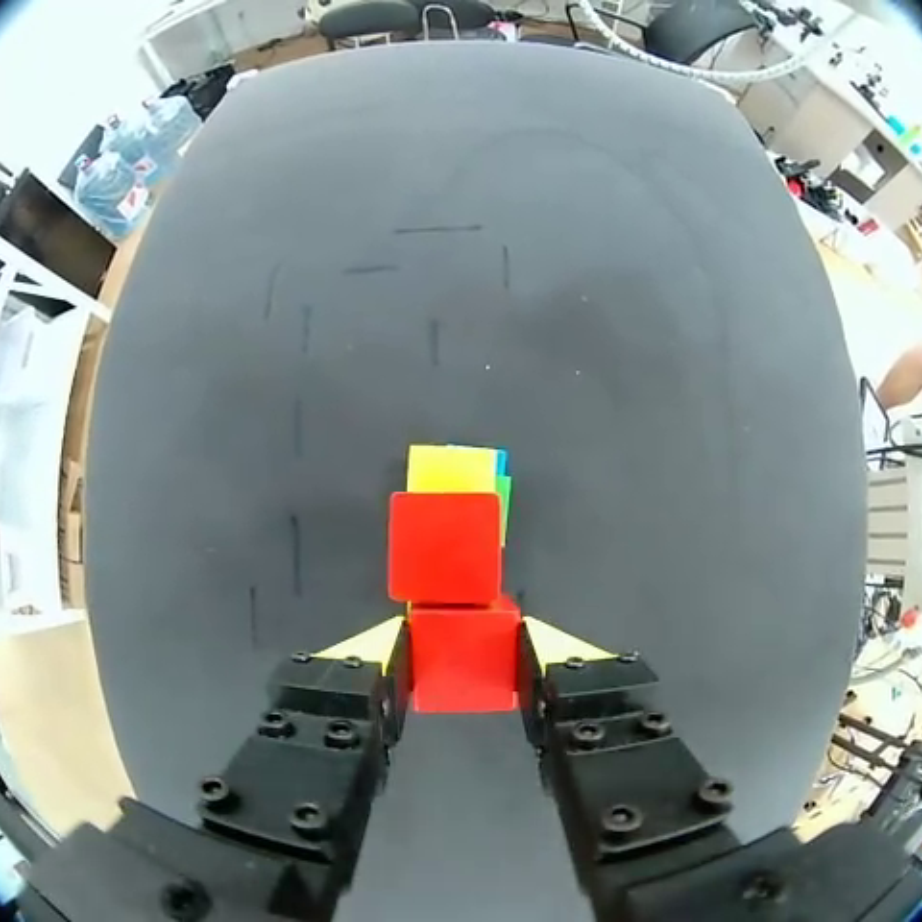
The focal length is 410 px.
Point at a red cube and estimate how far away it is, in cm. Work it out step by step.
Pixel: (446, 558)
Opposite edges: (388, 548), (500, 548)
Apparent size = 500 − 388 = 112 px
Physical size ≈ 3.0 cm
Depth = focal length × physical size ÷ apparent size = 410 × 3.0 ÷ 112 = 11.0 cm
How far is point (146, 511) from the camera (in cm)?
22.4
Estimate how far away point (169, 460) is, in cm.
22.9
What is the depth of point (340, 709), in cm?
7.3
